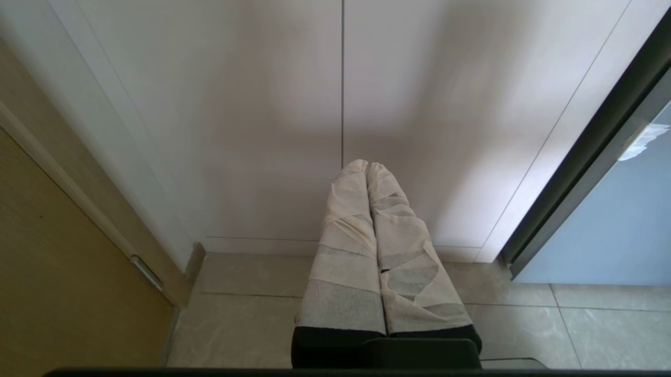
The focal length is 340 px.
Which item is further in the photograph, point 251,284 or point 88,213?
point 251,284

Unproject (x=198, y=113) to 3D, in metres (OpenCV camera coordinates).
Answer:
(-0.289, -0.169, 0.717)

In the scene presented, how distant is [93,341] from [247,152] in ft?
1.619

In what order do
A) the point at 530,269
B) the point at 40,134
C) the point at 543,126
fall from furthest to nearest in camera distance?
the point at 530,269 → the point at 543,126 → the point at 40,134

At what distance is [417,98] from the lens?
2.228 feet

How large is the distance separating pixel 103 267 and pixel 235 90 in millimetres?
450

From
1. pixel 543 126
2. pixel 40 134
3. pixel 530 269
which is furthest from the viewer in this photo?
pixel 530 269

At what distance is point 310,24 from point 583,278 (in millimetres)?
1098

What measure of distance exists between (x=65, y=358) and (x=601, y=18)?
1.081m

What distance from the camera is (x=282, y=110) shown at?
2.320ft

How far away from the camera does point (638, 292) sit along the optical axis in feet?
3.535

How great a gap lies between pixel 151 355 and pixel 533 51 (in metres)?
1.113

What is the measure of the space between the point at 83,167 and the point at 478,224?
37.98 inches

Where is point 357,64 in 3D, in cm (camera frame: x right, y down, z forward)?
(4.0, -23.8, 62.4)

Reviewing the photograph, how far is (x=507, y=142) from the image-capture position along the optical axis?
0.755 m

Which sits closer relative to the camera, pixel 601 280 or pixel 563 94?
pixel 563 94

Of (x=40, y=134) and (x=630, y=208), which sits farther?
(x=630, y=208)

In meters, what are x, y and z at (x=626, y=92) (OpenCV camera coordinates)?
(0.562, -0.196, 0.653)

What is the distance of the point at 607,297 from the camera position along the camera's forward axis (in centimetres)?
107.7

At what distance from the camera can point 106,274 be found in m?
0.702

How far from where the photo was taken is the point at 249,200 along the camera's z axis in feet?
3.123

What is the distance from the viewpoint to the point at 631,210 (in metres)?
0.793

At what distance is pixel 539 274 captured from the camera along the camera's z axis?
104.1 centimetres
